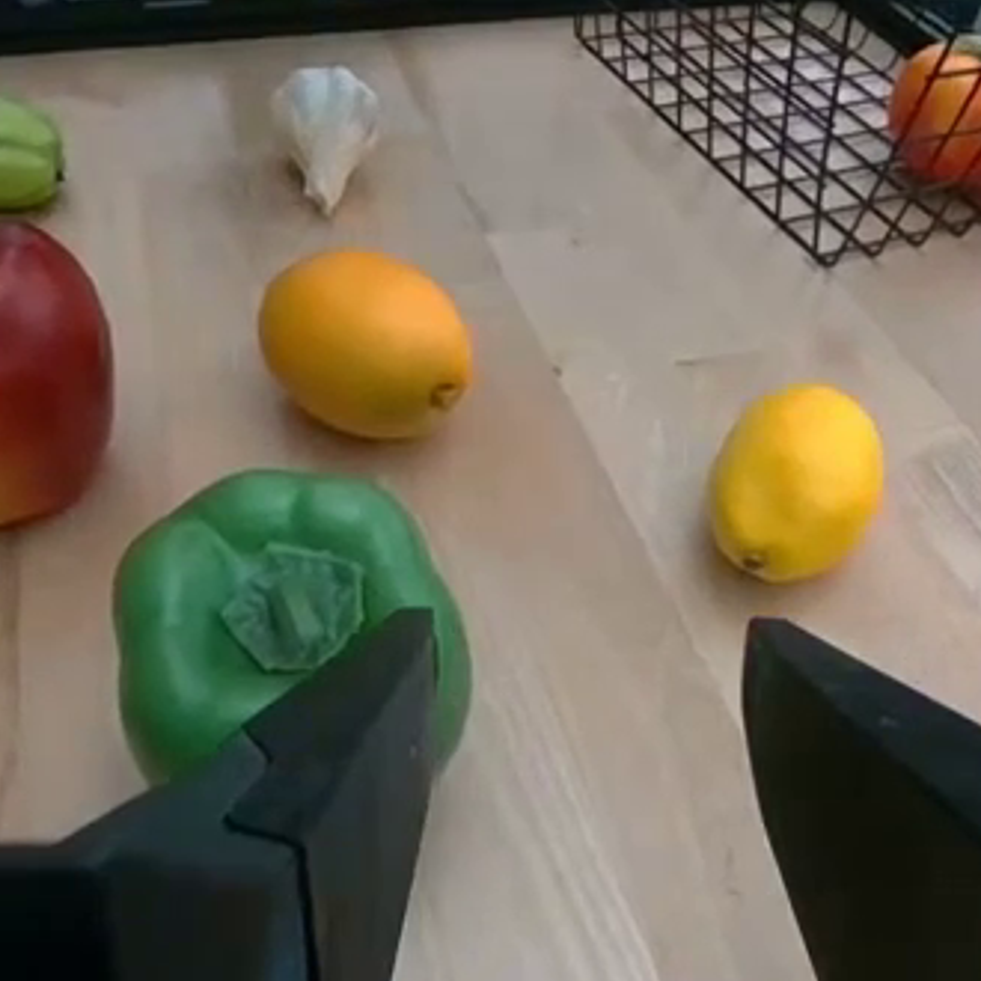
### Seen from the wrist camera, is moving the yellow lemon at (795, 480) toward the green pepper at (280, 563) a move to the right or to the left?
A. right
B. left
B.

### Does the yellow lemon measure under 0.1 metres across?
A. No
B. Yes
B.

